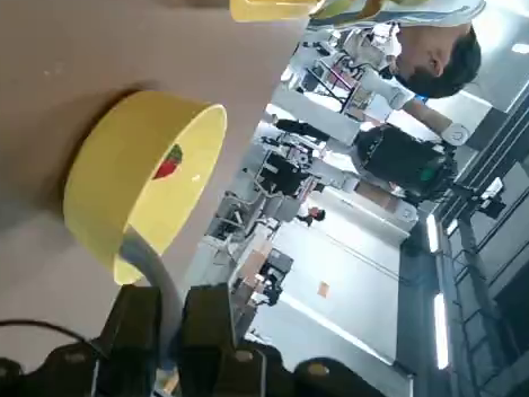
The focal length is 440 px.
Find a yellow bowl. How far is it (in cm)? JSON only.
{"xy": [141, 181], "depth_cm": 20.1}
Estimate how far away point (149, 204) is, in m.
0.30
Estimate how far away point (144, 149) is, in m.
0.21
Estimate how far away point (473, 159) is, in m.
6.48
